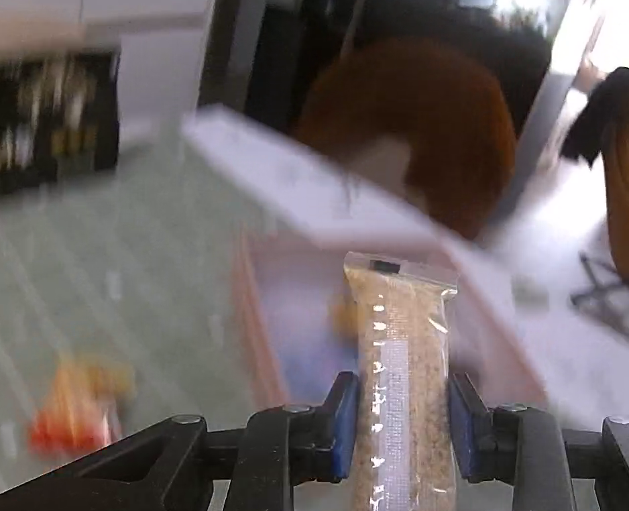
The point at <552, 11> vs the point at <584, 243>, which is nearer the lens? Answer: The point at <552, 11>, it seems.
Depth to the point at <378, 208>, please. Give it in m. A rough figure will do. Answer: Roughly 0.6 m.
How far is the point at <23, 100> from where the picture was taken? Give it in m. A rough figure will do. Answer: About 0.5 m.
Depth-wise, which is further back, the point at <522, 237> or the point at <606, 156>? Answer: The point at <522, 237> is the more distant one.
